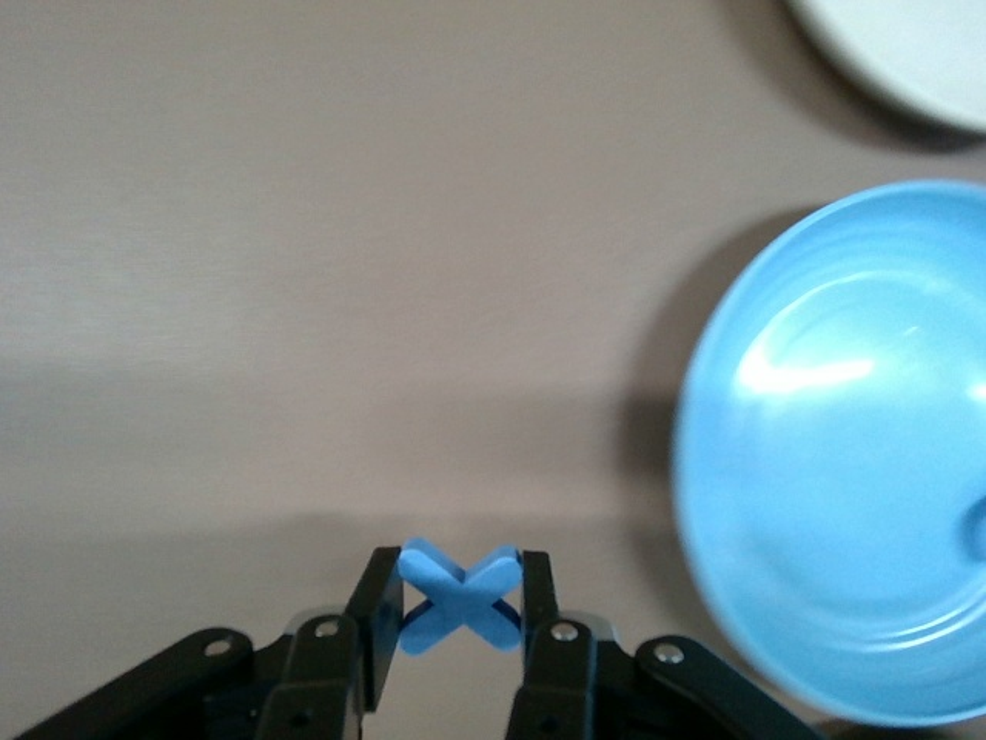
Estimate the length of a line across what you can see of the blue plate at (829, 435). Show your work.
True span: about 18.0 cm
Opposite edges: (830, 205), (830, 709)
Span in the image = 709 - 205 = 504 px
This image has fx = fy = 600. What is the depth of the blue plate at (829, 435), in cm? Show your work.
Distance = focal length * true span / span in the image = 600 * 18.0 / 504 = 21.4 cm
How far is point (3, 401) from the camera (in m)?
0.20
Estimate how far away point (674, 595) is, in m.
0.23
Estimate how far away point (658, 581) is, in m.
0.23
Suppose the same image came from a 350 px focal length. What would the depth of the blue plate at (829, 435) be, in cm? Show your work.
Distance = focal length * true span / span in the image = 350 * 18.0 / 504 = 12.5 cm
